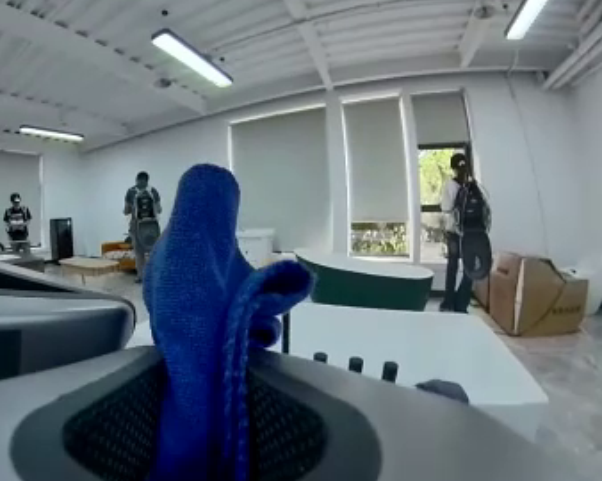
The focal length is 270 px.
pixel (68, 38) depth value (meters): 1.40
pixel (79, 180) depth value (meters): 4.21
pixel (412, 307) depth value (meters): 2.31
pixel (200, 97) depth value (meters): 3.45
